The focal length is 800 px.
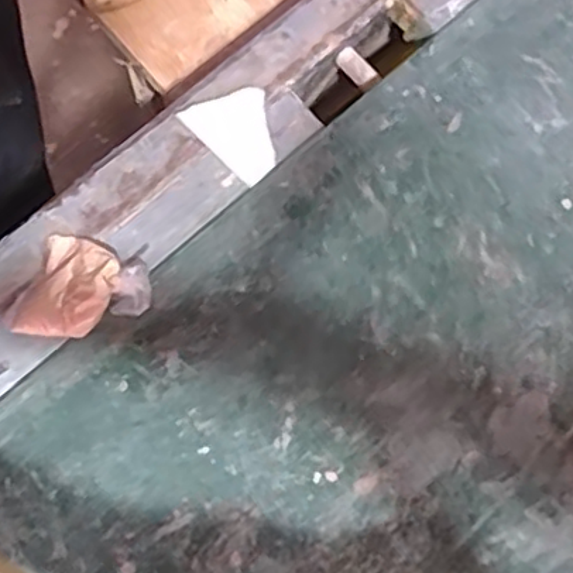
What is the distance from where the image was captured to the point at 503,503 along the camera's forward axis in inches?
20.49

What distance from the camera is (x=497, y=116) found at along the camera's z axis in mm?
570

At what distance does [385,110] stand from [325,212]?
85mm

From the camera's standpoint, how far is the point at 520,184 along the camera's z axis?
0.563 m

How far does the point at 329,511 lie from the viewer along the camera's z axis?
1.654 feet

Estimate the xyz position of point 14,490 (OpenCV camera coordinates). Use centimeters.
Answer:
(-16.3, 12.2, 47.4)

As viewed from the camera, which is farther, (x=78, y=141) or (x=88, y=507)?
(x=78, y=141)

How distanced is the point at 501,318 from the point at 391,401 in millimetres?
92

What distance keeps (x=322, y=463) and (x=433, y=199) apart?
18.8cm

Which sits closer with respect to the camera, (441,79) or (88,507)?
(88,507)

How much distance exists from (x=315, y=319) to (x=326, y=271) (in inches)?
1.28

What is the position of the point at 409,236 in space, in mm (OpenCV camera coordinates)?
(80, -34, 545)

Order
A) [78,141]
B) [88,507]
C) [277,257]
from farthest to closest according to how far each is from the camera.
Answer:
[78,141], [277,257], [88,507]

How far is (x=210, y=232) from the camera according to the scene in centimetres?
52.4

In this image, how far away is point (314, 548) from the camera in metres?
0.499

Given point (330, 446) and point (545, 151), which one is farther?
point (545, 151)

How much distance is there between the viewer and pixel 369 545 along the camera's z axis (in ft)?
1.655

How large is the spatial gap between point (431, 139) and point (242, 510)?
0.274m

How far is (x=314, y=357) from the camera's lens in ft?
1.711

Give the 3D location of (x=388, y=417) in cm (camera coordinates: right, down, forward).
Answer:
(6.1, 8.0, 52.0)

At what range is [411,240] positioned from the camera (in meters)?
0.544

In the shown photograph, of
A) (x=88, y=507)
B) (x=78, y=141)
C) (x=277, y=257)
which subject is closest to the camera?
(x=88, y=507)
